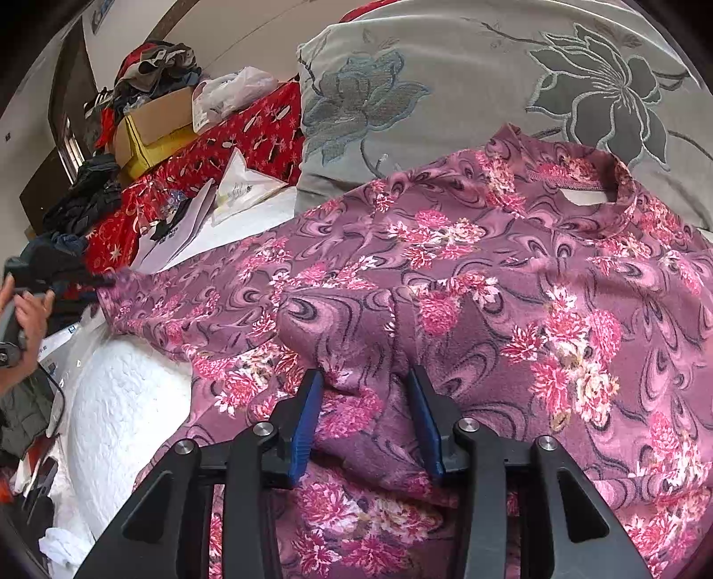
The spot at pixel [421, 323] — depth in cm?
Approx. 11.7 cm
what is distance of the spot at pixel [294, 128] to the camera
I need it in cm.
Approx. 39.4 cm
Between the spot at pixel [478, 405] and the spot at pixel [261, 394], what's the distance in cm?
Approx. 9.8 cm
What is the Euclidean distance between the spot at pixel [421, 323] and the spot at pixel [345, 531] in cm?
Approx. 9.0 cm
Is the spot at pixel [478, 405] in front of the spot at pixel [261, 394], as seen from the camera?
Yes
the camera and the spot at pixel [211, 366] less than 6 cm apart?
No
